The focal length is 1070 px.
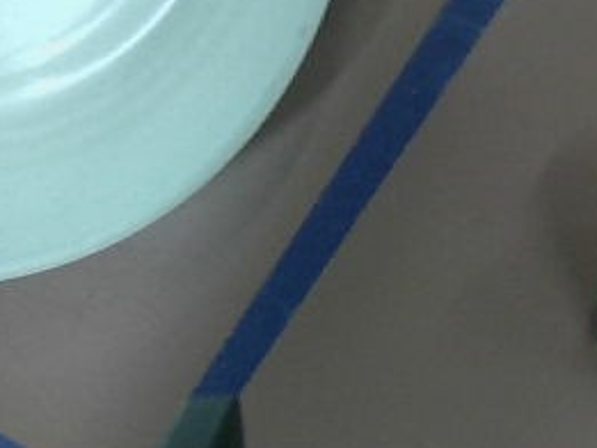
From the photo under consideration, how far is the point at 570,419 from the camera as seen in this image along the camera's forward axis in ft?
0.81

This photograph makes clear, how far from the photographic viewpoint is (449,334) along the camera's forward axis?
0.24 m

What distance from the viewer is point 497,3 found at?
0.695 ft

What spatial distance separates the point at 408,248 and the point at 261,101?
0.170 feet

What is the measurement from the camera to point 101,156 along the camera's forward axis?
0.23m

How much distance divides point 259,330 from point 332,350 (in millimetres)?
18

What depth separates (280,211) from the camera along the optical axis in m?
0.24

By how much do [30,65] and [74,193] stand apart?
2.9 cm

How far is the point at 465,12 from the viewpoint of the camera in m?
0.21

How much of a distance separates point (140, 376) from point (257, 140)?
69 mm

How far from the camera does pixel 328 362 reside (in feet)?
0.84

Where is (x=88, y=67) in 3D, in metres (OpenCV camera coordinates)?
(-0.043, -0.032, 0.230)

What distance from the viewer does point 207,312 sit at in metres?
0.26

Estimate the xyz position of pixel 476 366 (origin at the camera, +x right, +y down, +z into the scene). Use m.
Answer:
(0.041, 0.033, 0.247)

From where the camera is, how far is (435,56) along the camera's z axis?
0.22 metres

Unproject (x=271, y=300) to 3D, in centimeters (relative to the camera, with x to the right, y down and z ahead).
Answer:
(-0.6, 1.7, 25.2)

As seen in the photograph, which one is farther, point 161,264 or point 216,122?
point 161,264

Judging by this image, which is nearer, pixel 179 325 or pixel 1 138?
pixel 1 138

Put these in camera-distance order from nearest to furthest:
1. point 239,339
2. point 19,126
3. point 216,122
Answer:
point 216,122 < point 19,126 < point 239,339

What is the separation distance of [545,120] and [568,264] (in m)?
0.03

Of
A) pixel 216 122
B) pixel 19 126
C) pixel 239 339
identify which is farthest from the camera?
pixel 239 339

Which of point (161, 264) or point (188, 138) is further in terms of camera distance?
point (161, 264)
